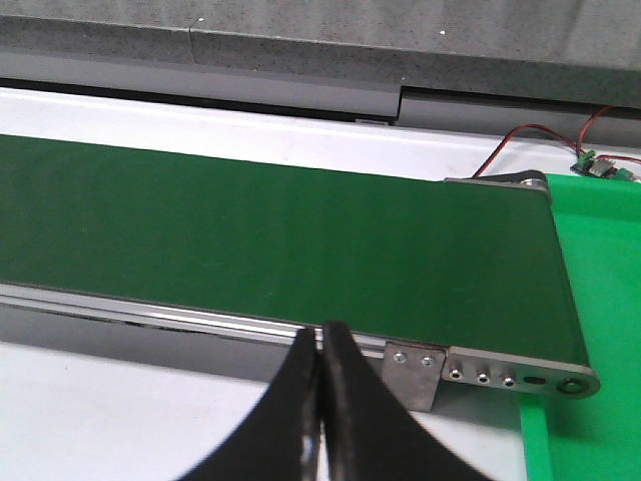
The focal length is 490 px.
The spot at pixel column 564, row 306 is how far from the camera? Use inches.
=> 11.5 inches
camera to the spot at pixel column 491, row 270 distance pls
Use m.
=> 0.315 metres
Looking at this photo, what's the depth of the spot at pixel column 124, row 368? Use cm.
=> 35.4 centimetres
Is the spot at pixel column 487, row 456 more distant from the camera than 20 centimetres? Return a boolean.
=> true
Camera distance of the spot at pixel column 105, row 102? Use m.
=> 0.573 metres
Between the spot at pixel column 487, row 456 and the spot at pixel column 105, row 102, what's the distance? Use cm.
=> 52.9 centimetres
